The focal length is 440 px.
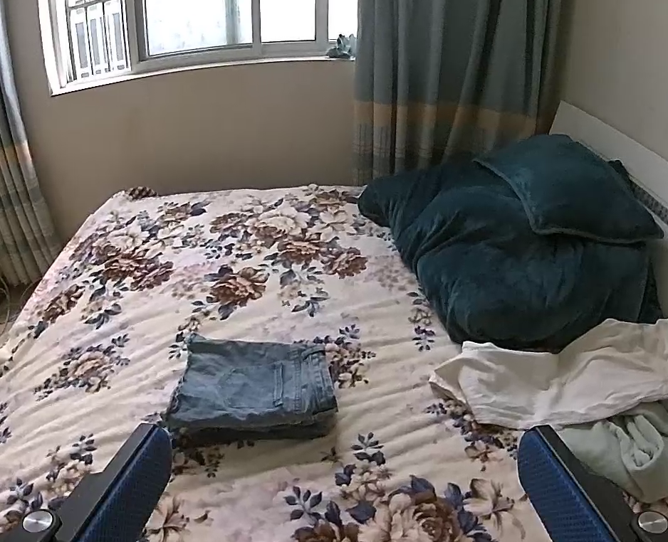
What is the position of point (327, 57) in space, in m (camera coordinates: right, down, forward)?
(-0.033, -0.945, 1.775)

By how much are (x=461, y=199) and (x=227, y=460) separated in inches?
37.18

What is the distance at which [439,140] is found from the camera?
1937mm

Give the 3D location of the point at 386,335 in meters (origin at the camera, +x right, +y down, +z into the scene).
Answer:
(0.138, 0.169, 1.141)

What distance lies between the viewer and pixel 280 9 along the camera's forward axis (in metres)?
1.784

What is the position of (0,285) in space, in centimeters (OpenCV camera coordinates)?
(-200.7, 4.4, 207.4)

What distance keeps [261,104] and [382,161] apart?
605 mm

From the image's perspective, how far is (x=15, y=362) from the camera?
3.369ft

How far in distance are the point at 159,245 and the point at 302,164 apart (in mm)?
828

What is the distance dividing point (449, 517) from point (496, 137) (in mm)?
1678

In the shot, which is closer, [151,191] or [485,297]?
[485,297]

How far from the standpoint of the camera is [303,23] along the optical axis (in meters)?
1.828

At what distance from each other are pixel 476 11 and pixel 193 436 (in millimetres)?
1868

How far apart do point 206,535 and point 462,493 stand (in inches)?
19.77

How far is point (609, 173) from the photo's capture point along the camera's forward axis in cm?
115.1

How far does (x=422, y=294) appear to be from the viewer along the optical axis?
1.280m

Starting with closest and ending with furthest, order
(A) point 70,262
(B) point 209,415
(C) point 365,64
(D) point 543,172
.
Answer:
1. (B) point 209,415
2. (D) point 543,172
3. (A) point 70,262
4. (C) point 365,64

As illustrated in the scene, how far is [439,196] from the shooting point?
135.5cm

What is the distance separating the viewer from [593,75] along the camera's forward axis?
1455 millimetres

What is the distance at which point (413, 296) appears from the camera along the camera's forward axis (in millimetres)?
1272

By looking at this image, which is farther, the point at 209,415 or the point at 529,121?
the point at 529,121

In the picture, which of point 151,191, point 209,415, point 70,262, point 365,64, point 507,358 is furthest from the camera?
point 151,191

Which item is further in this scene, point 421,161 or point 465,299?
point 421,161
